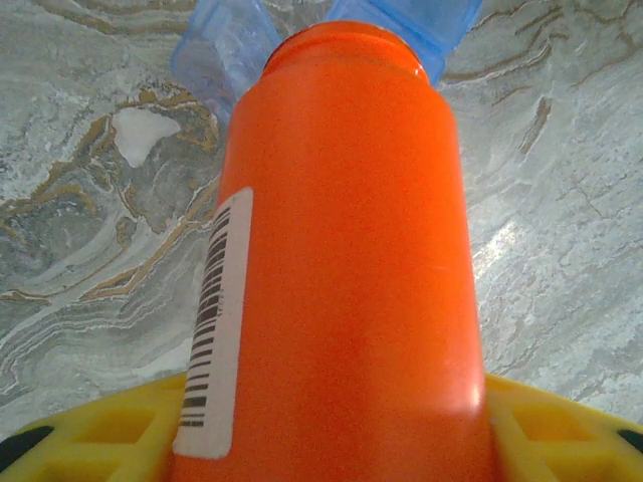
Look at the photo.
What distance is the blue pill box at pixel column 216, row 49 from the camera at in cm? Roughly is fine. around 14 centimeters
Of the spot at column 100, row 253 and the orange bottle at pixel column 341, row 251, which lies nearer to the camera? the orange bottle at pixel column 341, row 251
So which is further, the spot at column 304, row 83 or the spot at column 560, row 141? the spot at column 560, row 141
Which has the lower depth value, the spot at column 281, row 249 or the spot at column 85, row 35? the spot at column 281, row 249
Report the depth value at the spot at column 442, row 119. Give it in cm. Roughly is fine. around 8 centimeters
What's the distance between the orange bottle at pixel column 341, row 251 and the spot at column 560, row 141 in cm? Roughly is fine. around 14 centimeters
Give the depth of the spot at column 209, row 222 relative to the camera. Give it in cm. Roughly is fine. around 14 centimeters
